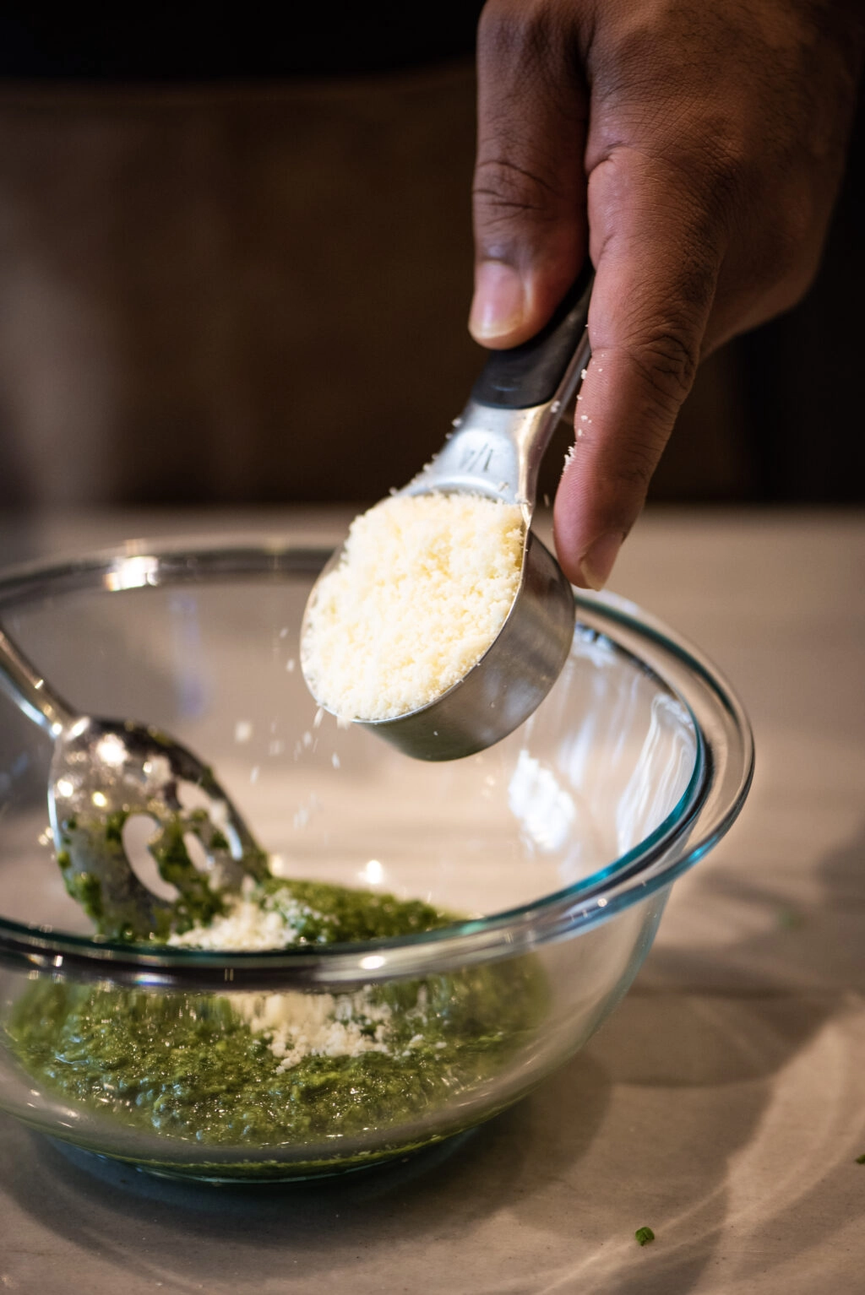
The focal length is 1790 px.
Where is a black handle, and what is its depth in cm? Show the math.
Pixel: (537, 355)
Endpoints: (495, 405), (593, 271)
Apparent size = √((593 − 495)² + (405 − 271)²) = 166 px
Physical size ≈ 3.5 cm
Distance from the camera = focal length × physical size ÷ apparent size = 1790 × 3.5 ÷ 166 = 37.7 cm
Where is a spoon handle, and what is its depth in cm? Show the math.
Pixel: (514, 409)
Endpoints: (463, 490), (592, 269)
Apparent size = √((592 − 463)² + (490 − 269)²) = 256 px
Physical size ≈ 5.3 cm
Distance from the camera = focal length × physical size ÷ apparent size = 1790 × 5.3 ÷ 256 = 37.1 cm
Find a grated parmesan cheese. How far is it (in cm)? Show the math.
Pixel: (412, 603)
Endpoints: (321, 703), (497, 501)
Apparent size = √((497 − 321)² + (703 − 501)²) = 268 px
Physical size ≈ 5.5 cm
Distance from the camera = focal length × physical size ÷ apparent size = 1790 × 5.5 ÷ 268 = 36.7 cm
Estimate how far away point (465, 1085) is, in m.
0.329
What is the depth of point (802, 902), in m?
0.419
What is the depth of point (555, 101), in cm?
37.9
